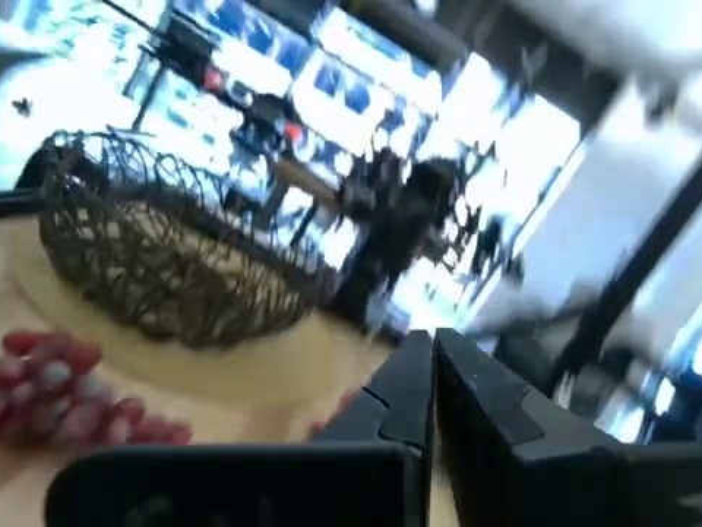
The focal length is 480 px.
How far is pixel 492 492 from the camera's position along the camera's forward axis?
0.212 feet

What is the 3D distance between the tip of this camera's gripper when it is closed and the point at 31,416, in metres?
0.28

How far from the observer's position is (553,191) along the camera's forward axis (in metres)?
3.72

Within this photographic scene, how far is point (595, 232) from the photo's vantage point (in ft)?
11.97

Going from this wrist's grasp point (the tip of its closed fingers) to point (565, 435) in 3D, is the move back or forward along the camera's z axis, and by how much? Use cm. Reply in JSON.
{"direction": "back", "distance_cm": 5.1}

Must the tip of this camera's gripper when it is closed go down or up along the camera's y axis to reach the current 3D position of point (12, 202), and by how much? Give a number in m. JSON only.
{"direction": "up", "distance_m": 0.083}

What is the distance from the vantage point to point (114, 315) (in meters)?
0.43

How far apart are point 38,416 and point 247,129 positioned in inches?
172.72

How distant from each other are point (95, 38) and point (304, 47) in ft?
6.14

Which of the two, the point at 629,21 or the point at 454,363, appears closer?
the point at 454,363

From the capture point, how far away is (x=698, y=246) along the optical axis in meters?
3.11

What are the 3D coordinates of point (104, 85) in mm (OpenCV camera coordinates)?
(-2230, -1617, 4478)

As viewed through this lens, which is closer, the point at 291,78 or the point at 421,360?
the point at 421,360

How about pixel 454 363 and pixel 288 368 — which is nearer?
pixel 454 363

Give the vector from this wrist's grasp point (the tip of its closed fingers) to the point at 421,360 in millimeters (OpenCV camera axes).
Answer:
(-6, -2, -23)

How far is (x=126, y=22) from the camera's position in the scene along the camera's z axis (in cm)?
432.5

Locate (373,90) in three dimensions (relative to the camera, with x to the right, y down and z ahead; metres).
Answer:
(0.202, -1.488, 4.074)

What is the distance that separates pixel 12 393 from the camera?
11.08 inches

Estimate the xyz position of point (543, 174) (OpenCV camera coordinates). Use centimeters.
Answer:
(156.9, -72.1, 374.9)

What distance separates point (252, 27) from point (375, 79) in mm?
1189

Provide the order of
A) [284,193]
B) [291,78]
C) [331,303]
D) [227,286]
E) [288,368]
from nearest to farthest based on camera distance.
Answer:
[227,286] → [288,368] → [331,303] → [284,193] → [291,78]

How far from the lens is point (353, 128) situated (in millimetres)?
4155

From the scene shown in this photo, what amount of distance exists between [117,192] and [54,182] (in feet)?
0.86

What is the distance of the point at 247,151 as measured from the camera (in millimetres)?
4434

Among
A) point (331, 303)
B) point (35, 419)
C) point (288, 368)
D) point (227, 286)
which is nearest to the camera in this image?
point (35, 419)

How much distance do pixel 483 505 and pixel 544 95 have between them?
13.668 feet

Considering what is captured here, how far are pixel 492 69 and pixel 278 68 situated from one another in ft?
6.07
